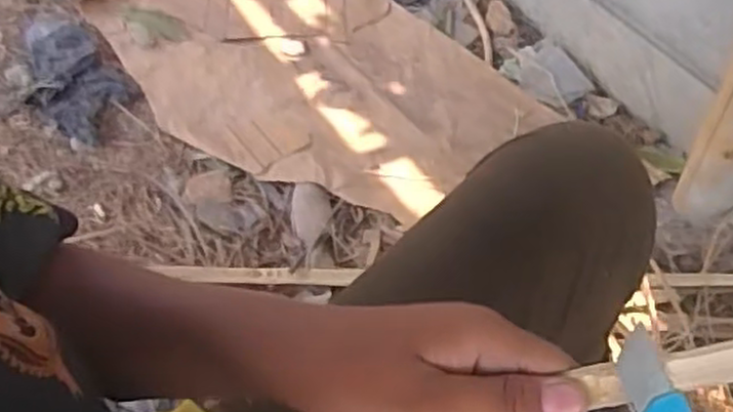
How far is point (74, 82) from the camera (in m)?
1.236
